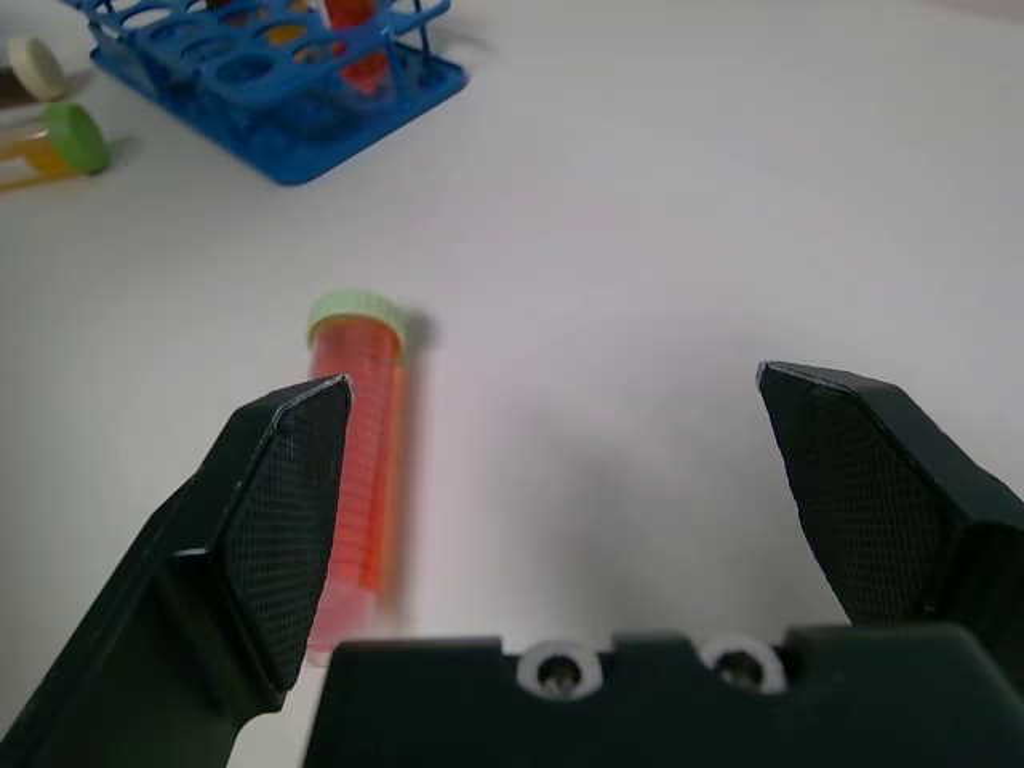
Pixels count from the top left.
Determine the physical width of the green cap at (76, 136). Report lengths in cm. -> Approximately 2.2 cm.
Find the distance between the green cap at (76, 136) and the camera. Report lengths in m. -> Approximately 0.318 m.
